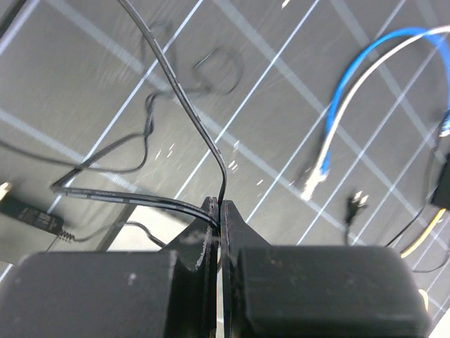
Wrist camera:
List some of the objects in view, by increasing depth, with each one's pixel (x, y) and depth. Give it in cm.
black power adapter: [11, 207]; 26.2 cm
white ethernet cable: [315, 177]; 39.2 cm
yellow cable: [427, 230]; 54.7 cm

